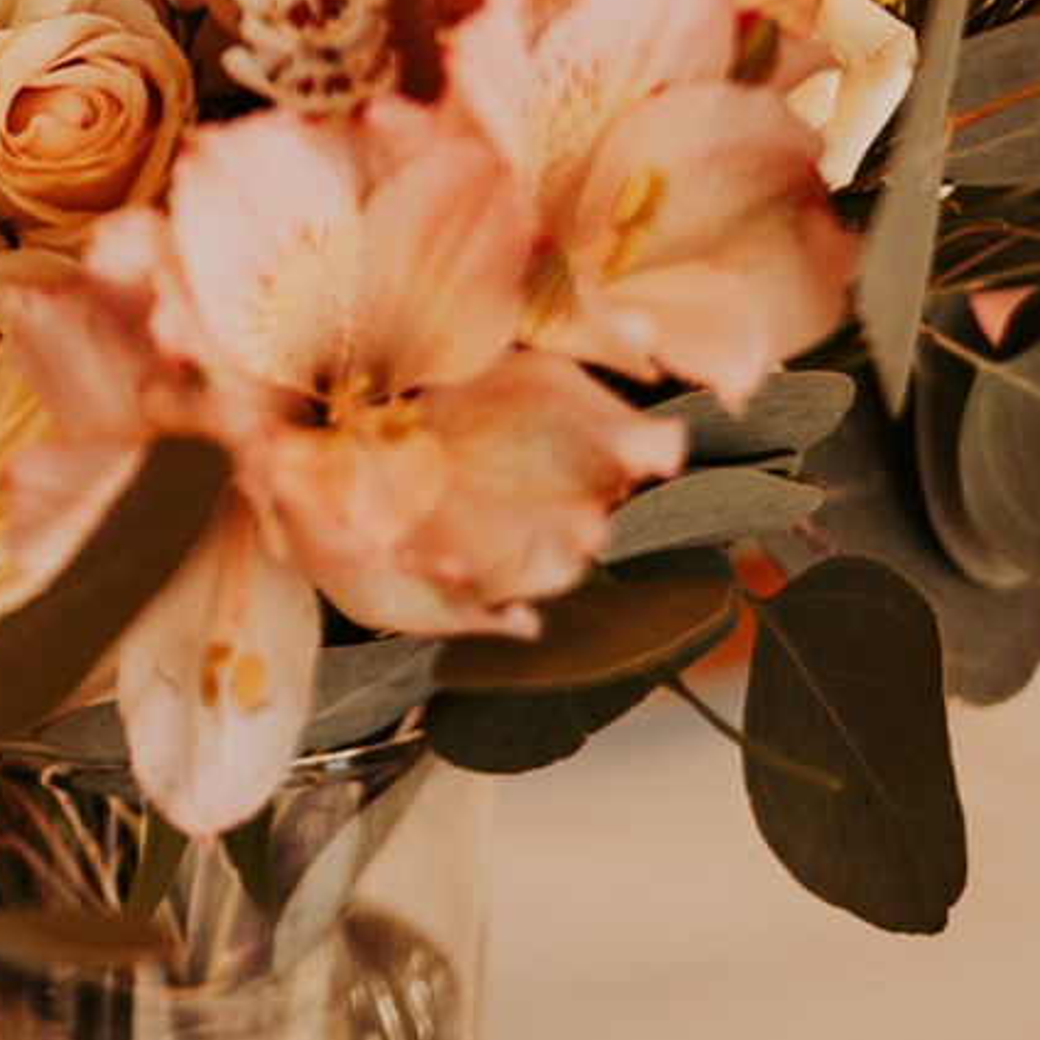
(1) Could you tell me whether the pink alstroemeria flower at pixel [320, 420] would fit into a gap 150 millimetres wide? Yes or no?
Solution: Yes.
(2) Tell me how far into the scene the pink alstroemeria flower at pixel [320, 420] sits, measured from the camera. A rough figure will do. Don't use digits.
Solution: Five hundred forty-five millimetres.
